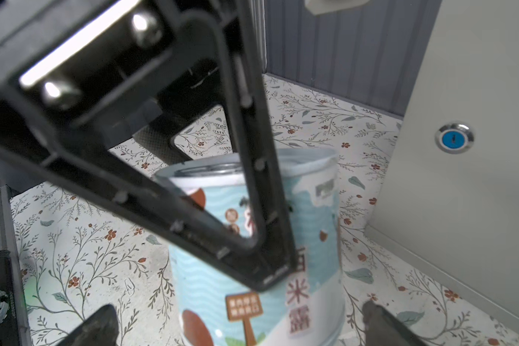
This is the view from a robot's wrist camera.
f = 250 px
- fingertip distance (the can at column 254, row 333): 1.6 cm
